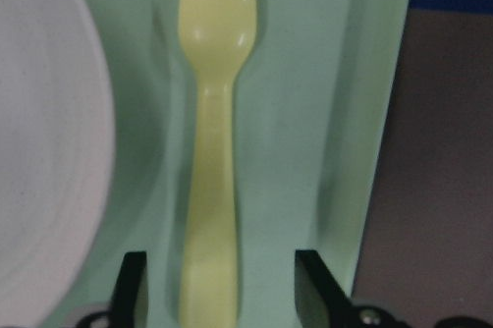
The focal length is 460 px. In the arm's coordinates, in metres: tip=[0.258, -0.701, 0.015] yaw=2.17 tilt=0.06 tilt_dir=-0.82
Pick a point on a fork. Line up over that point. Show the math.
Fork: pixel (218, 2)
Spot straight below the gripper: (220, 256)
Error right in the image ≈ 0.001 m
Error up in the image ≈ 0.095 m
Image right, in the arm's axes = (cos(yaw), sin(yaw)) = (cos(2.17), sin(2.17)) = (-0.564, 0.826)
Image up, in the arm's axes = (-sin(yaw), cos(yaw)) = (-0.826, -0.564)
Move = error right · image right + error up · image up = 0.001 · (-0.564, 0.826) + 0.095 · (-0.826, -0.564) = (-0.079, -0.053) m
New position = tip + move = (0.258, -0.701) + (-0.079, -0.053) = (0.179, -0.754) m
Length of the move = √((-0.079)² + (-0.053)²) = 0.095 m
Lined up to begin with (within 0.02 m)? 0.095 ≥ 0.02, so no
